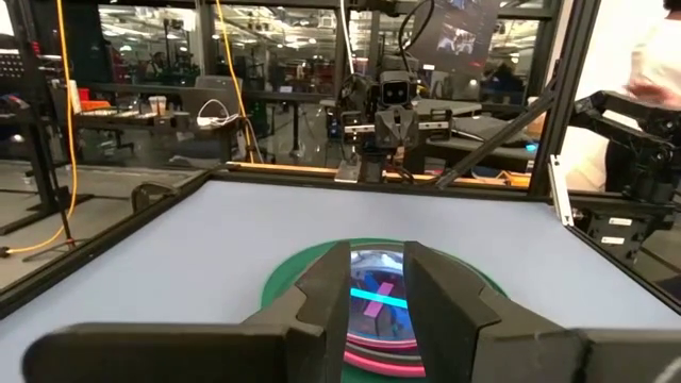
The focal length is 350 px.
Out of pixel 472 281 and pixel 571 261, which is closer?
pixel 472 281

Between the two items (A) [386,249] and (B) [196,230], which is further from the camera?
(B) [196,230]

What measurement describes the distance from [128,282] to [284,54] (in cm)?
332.1

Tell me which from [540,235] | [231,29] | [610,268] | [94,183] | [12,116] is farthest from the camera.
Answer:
[231,29]

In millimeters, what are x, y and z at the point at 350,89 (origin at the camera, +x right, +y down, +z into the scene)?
(14, -205, 671)

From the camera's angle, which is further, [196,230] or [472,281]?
[196,230]

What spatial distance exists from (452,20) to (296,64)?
2.518 metres

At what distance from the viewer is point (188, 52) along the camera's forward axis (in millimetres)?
3310

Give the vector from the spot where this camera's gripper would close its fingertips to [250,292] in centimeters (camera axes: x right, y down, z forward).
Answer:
(-11.9, 9.5, 29.4)

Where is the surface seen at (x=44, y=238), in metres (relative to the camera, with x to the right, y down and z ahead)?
(-1.768, 0.259, 2.011)

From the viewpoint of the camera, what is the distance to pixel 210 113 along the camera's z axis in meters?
2.169

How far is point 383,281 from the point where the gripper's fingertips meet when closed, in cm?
29.6

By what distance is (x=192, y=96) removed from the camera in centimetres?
212.3

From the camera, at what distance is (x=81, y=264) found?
16.69 inches

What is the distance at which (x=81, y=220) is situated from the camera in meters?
2.212

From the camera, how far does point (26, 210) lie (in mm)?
2280

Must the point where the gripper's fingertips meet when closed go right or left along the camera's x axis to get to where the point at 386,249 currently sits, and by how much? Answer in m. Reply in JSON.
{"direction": "right", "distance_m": 0.044}

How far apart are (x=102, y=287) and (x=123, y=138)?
356.5cm

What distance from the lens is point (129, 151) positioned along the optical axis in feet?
11.039

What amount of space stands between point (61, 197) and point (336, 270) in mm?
2797

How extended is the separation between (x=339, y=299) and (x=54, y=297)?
17.31 inches

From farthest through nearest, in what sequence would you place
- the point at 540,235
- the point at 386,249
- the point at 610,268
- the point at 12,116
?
1. the point at 12,116
2. the point at 540,235
3. the point at 610,268
4. the point at 386,249

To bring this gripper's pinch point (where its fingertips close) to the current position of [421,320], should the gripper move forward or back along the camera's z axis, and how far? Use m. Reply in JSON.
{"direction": "back", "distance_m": 0.023}

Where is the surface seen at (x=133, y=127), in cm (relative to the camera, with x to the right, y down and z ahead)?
(-115.1, -37.2, 187.3)

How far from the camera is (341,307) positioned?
2.82 inches

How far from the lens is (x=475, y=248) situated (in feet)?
1.774

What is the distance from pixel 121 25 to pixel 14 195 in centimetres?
178.3
